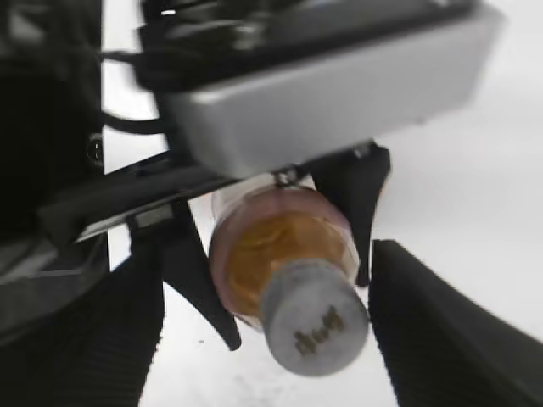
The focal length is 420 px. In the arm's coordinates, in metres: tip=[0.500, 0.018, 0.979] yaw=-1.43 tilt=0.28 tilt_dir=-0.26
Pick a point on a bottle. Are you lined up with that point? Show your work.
Bottle: at (271, 246)
Spot straight below the gripper: (269, 275)
Offset right in the picture ≈ 0.003 m
Offset up in the picture ≈ 0.003 m
Picture right, in the arm's axes = (cos(yaw), sin(yaw)) = (cos(-1.43), sin(-1.43)) = (0.140, -0.990)
Picture up, in the arm's axes = (-sin(yaw), cos(yaw)) = (0.990, 0.140)
Move = offset right × picture right + offset up × picture up = 0.003 × (0.140, -0.990) + 0.003 × (0.990, 0.140) = (0.003, -0.003) m
Goal = tip + move = (0.500, 0.018) + (0.003, -0.003) = (0.503, 0.015) m
Distance to move = √(0.003² + (-0.003)²) = 0.004 m
Lined up (within 0.02 m)? 0.004 < 0.02, so yes
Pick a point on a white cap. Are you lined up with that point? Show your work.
White cap: at (314, 326)
Spot straight below the gripper: (269, 275)
Offset right in the picture ≈ 0.010 m
Offset up in the picture ≈ -0.007 m
Picture right, in the arm's axes = (cos(yaw), sin(yaw)) = (cos(-1.43), sin(-1.43)) = (0.140, -0.990)
Picture up, in the arm's axes = (-sin(yaw), cos(yaw)) = (0.990, 0.140)
Move = offset right × picture right + offset up × picture up = 0.010 × (0.140, -0.990) + (-0.007) × (0.990, 0.140) = (-0.006, -0.011) m
Goal = tip + move = (0.500, 0.018) + (-0.006, -0.011) = (0.494, 0.007) m
Distance to move = √((-0.006)² + (-0.011)²) = 0.013 m
Lined up (within 0.02 m)? 0.013 < 0.02, so yes
